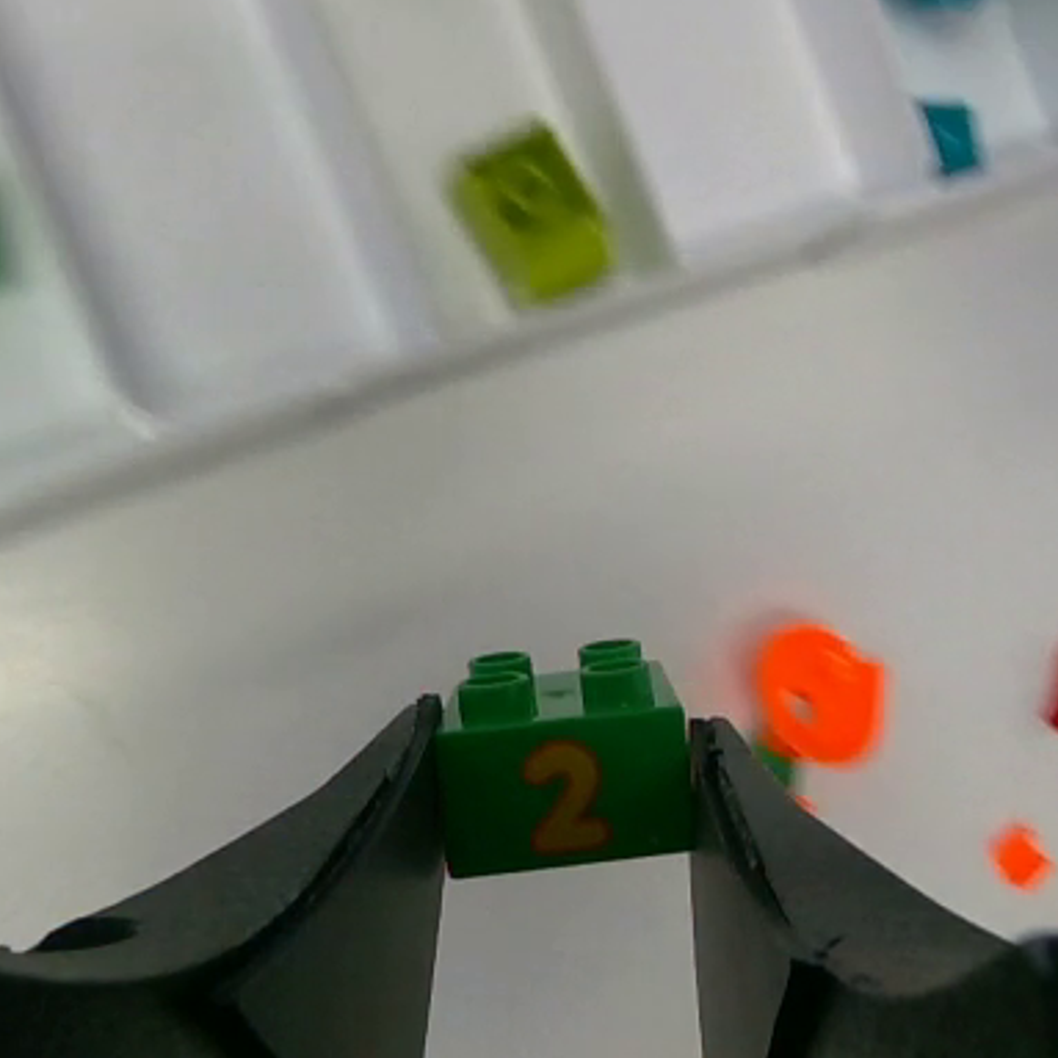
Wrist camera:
Give the depth of the lime green brick seen at (523, 197) relative to the camera. 31.4cm
Please work out how wide the lime green brick seen at (523, 197) is. 3.7cm
what is distance of the white tray to the camera 30.1cm
